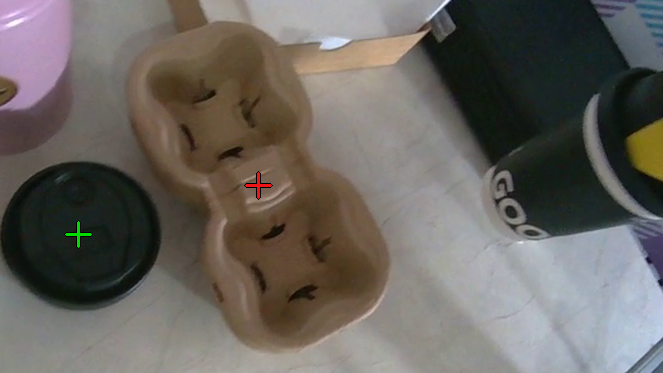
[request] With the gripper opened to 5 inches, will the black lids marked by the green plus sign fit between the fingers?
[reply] yes
